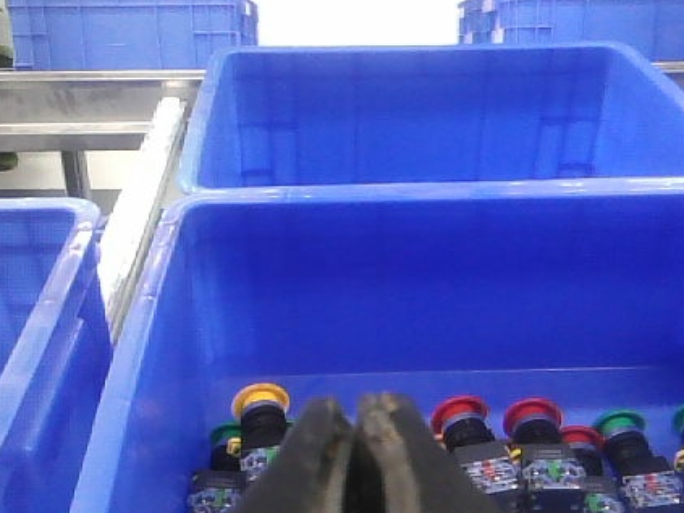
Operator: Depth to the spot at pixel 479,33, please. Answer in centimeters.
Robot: Around 171.4cm.
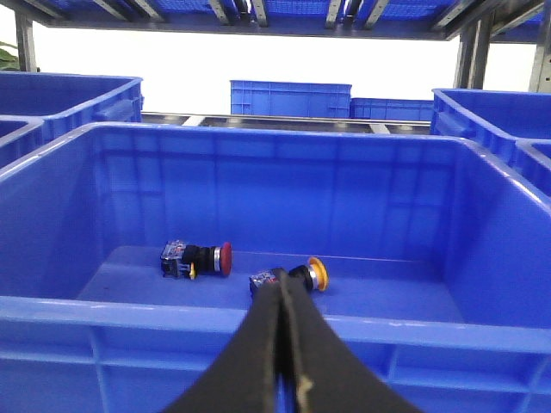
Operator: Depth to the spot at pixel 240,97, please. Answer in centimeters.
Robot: Around 150.7cm.
